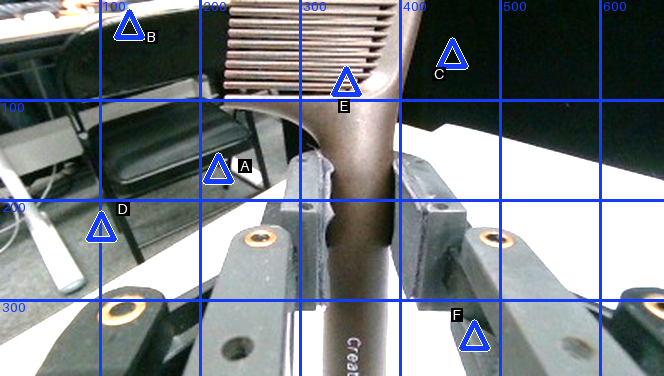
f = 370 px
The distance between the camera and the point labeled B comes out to 757mm.
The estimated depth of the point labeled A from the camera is 1729mm.
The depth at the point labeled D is 1432mm.
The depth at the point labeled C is 1128mm.
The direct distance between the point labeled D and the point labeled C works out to 1412mm.
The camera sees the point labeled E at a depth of 98mm.
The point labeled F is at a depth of 72mm.
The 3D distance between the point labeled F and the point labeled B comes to 896mm.
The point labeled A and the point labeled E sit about 1718mm from each other.
